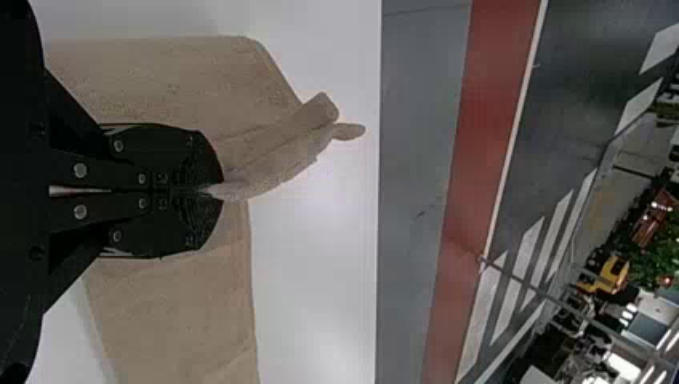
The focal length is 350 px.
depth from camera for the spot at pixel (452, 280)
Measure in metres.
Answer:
3.16
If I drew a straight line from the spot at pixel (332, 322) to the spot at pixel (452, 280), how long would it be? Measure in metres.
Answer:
2.80
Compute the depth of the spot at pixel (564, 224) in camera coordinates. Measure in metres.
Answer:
5.11
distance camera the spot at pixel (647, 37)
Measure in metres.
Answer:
4.32
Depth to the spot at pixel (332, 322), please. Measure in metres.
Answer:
0.63
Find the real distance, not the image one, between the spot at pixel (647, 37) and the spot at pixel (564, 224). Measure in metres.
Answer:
2.61
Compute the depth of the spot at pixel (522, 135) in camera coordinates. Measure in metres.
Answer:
2.95
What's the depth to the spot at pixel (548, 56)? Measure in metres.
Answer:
2.72
